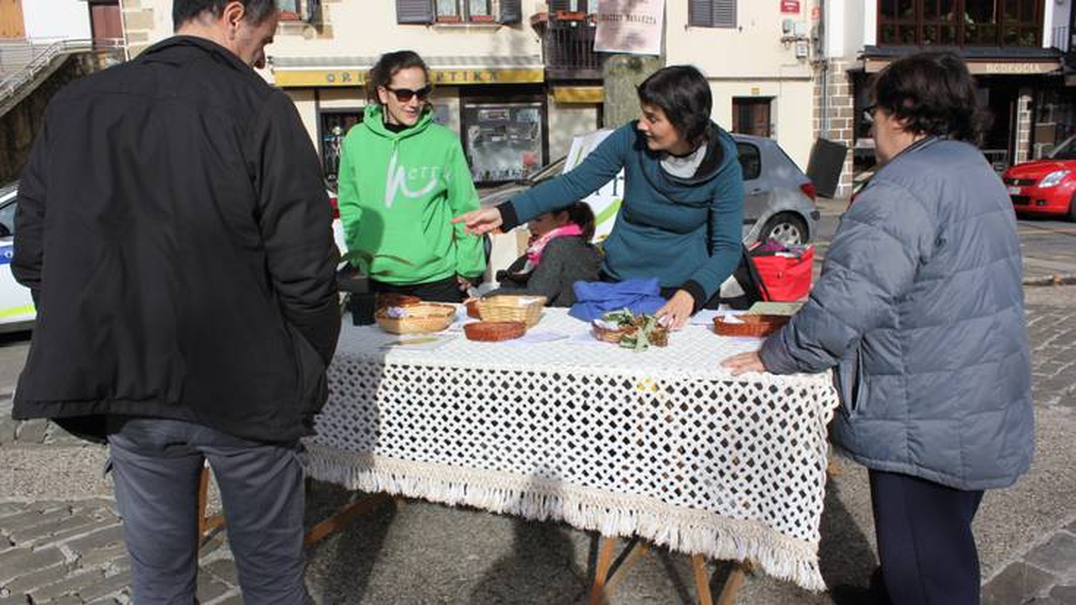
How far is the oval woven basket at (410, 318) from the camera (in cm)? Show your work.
Opposite edges: (375, 321), (456, 314)
Real size ≈ 29.0 cm
Size in pixels = √((456 − 375)² + (321 − 314)²) = 81 px
Focal length ≈ 880 px
Depth = focal length × real size ÷ size in pixels = 880 × 29.0 ÷ 81 = 315.1 cm
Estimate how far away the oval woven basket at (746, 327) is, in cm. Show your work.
Opposite edges: (712, 319), (787, 322)
Real size ≈ 24.6 cm
Size in pixels = √((787 − 712)² + (322 − 319)²) = 75 px
Depth = focal length × real size ÷ size in pixels = 880 × 24.6 ÷ 75 = 288.6 cm
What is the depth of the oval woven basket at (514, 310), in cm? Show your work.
Opposite edges: (475, 305), (543, 309)
Real size ≈ 24.7 cm
Size in pixels = √((543 − 475)² + (309 − 305)²) = 68 px
Depth = focal length × real size ÷ size in pixels = 880 × 24.7 ÷ 68 = 319.6 cm
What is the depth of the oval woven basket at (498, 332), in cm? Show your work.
Opposite edges: (463, 331), (526, 331)
Real size ≈ 21.3 cm
Size in pixels = 526 − 463 = 63 px
Depth = focal length × real size ÷ size in pixels = 880 × 21.3 ÷ 63 = 297.5 cm
